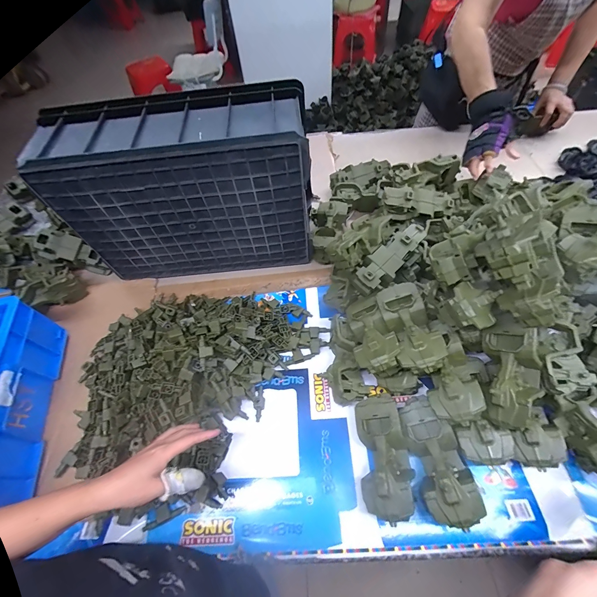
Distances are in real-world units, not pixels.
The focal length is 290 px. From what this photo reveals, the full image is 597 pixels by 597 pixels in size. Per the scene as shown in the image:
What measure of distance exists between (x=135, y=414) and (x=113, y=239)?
36.5 cm

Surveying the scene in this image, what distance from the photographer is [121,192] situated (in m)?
0.533

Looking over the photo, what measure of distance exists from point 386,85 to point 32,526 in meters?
2.692

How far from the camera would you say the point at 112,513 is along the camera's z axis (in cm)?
49.9

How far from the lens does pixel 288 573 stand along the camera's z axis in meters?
0.832

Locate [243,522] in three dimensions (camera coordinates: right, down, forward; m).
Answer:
(-0.093, 0.376, 0.492)

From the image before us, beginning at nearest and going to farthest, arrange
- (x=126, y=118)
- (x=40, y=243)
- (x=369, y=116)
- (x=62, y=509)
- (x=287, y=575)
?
(x=62, y=509) → (x=126, y=118) → (x=40, y=243) → (x=287, y=575) → (x=369, y=116)

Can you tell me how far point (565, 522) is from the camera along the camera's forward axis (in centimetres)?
45.3

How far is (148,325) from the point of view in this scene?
64.2 centimetres

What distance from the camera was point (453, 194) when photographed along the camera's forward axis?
2.566 ft

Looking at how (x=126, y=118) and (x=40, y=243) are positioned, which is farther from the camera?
(x=40, y=243)

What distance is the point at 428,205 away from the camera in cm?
71.1

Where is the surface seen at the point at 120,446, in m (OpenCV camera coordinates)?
(-0.309, 0.256, 0.507)

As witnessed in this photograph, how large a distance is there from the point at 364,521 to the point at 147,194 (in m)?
0.678

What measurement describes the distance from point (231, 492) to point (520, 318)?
0.544 metres

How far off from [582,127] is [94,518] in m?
1.704

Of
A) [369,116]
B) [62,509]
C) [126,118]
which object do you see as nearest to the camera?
[62,509]

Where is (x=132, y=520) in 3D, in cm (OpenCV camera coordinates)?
(-27.4, 36.7, 48.5)

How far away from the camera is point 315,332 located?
656 mm

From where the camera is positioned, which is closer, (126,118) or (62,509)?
(62,509)

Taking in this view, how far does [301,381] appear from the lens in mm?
612

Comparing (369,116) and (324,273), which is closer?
(324,273)

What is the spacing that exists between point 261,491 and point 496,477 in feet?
1.325
